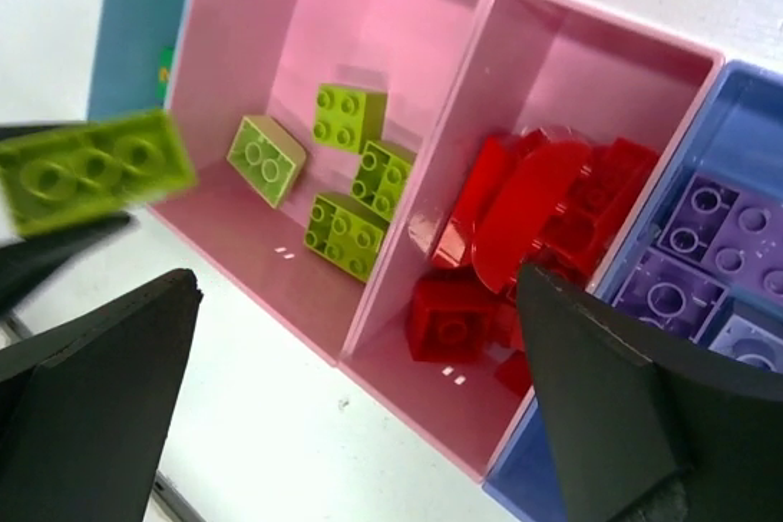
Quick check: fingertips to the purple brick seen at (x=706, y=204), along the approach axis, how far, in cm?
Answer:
4.8 centimeters.
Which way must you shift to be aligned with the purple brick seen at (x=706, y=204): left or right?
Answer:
Right.
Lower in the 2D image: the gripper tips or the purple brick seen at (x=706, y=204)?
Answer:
The gripper tips.
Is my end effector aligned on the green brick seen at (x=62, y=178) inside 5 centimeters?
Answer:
No
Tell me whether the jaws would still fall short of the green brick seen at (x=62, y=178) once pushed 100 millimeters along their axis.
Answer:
No
